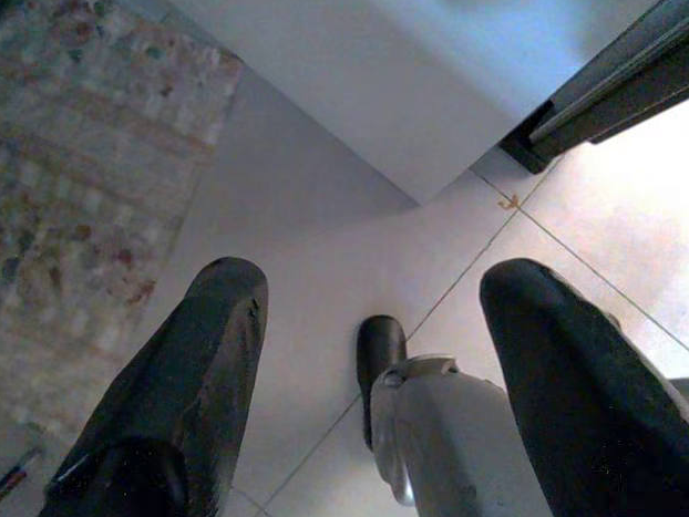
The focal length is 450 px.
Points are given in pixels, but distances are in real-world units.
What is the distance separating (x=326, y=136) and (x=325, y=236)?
0.466ft

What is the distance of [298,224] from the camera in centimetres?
63.9

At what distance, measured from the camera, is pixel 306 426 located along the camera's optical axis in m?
0.63

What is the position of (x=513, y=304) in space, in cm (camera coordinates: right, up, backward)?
(3.3, -0.9, -8.8)

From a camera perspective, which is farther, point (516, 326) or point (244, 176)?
point (244, 176)

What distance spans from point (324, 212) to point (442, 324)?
0.755 ft

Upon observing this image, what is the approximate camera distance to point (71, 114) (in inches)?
25.81

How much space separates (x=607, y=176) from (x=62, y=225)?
0.79 m

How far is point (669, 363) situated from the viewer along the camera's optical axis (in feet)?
2.01

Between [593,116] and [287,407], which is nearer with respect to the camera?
[593,116]

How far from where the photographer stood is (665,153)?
2.058ft

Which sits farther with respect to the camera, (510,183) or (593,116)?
(510,183)

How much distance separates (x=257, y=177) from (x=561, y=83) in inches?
19.85

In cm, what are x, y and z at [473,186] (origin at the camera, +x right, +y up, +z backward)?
(18.0, 10.1, -62.8)

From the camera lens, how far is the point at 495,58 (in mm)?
205

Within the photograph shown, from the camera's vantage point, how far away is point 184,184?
0.65 m

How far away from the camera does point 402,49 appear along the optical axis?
0.26 metres

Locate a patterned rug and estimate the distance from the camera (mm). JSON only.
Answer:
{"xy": [76, 194], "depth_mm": 652}
